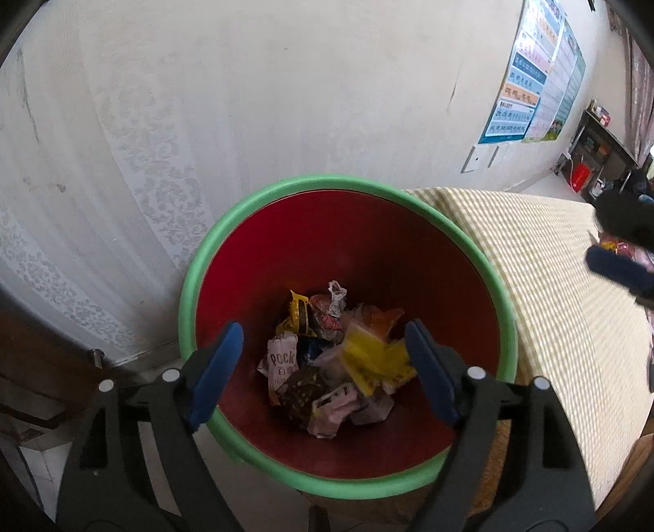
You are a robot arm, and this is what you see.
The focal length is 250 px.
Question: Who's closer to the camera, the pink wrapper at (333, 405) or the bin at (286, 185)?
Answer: the bin

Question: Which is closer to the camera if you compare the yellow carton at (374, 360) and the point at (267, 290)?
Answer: the yellow carton at (374, 360)

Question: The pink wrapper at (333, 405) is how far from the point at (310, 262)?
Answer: 167 millimetres

